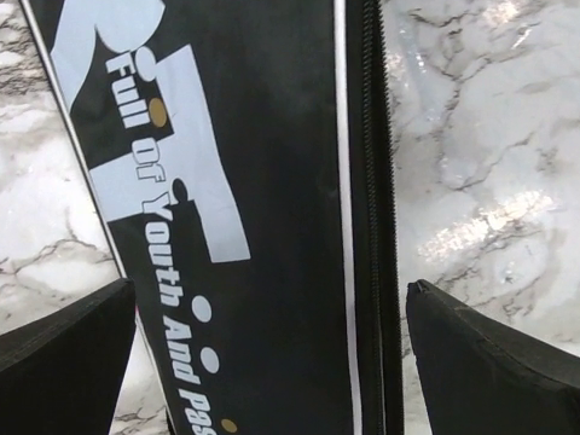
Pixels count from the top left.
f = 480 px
How far does the hand need to go straight ahead to be even with the bag near x=253, y=199?
A) 48 millimeters
B) 30 millimeters
Answer:
B
